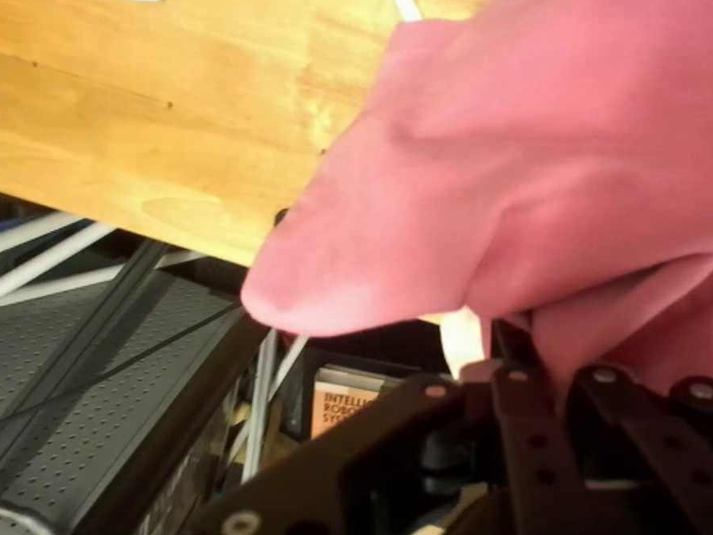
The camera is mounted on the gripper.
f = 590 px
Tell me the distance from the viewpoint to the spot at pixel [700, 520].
Approx. 74 millimeters
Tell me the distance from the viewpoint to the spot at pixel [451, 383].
Approx. 124 millimeters
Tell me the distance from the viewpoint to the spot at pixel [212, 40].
Approx. 548 millimeters
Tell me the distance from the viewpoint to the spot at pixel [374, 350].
Approx. 1187 millimeters
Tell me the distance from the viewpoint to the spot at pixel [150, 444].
Approx. 371 millimeters
